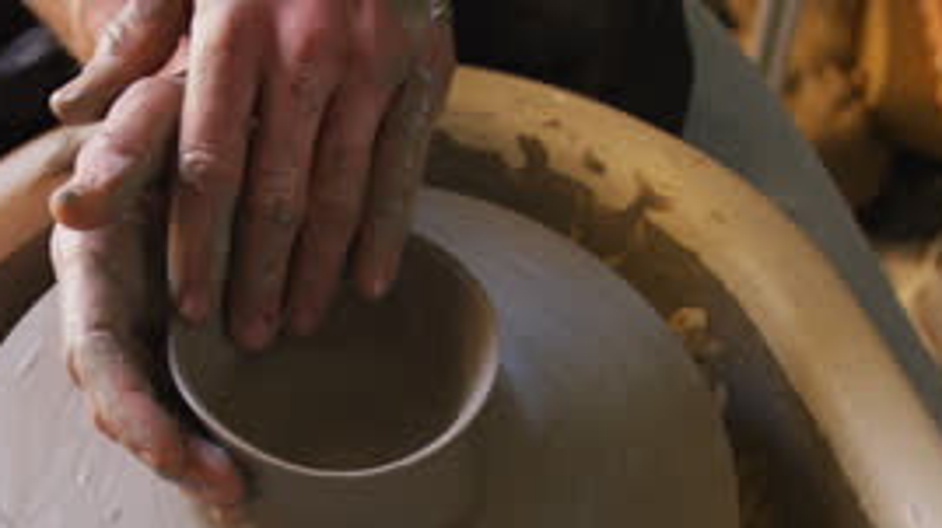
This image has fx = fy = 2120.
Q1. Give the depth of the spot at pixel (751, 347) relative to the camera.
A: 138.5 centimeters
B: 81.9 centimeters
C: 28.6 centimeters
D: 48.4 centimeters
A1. B

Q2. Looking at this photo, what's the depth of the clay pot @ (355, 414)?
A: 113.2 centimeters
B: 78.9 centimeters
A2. B

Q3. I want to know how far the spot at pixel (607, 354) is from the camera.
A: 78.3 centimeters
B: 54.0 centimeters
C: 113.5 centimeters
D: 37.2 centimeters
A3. A

